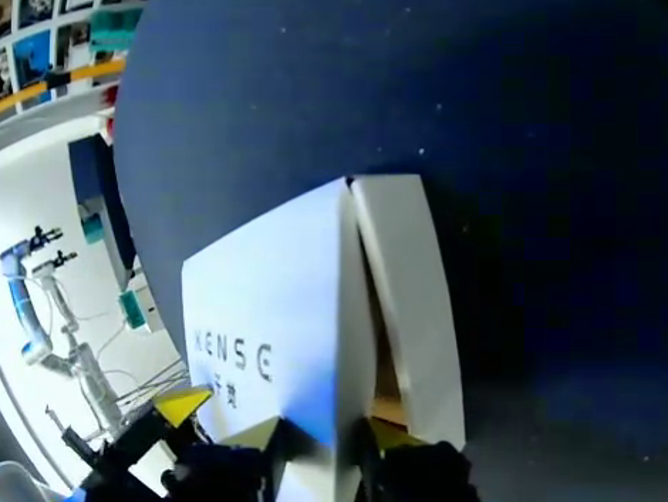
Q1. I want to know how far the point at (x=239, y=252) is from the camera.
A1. 14.8 centimetres

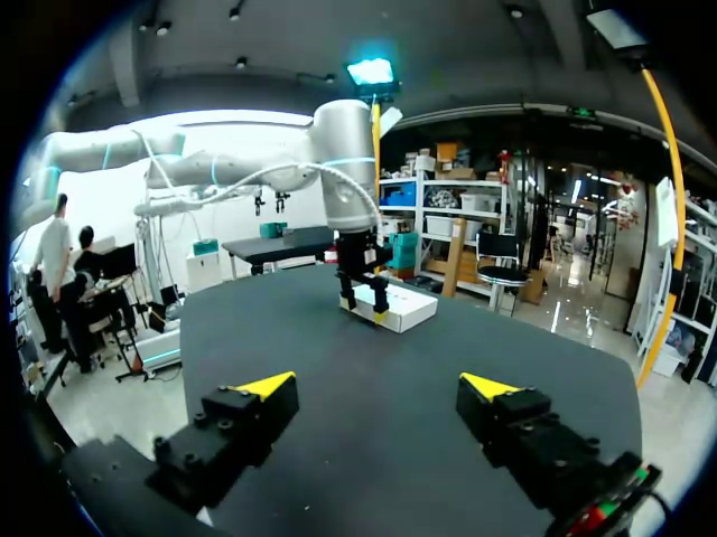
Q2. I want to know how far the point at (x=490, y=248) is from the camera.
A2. 155.0 centimetres

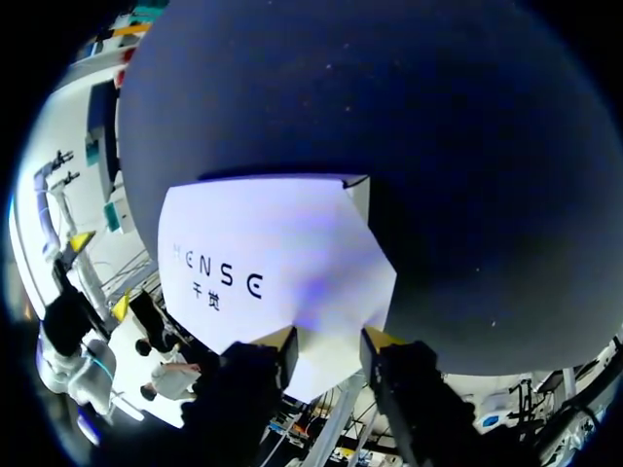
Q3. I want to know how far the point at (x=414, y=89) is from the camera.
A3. 8.1 centimetres

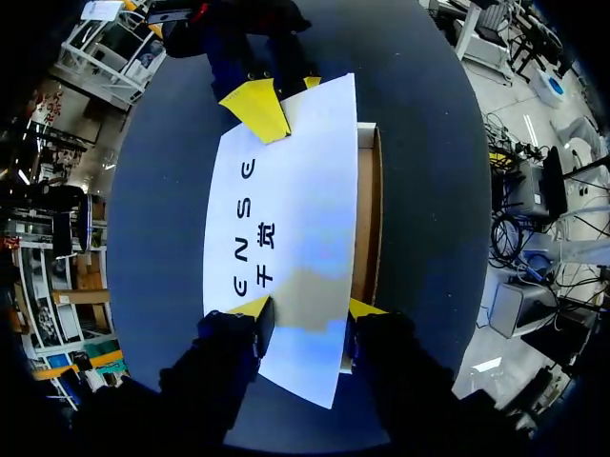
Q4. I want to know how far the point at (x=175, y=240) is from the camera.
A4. 22.2 centimetres

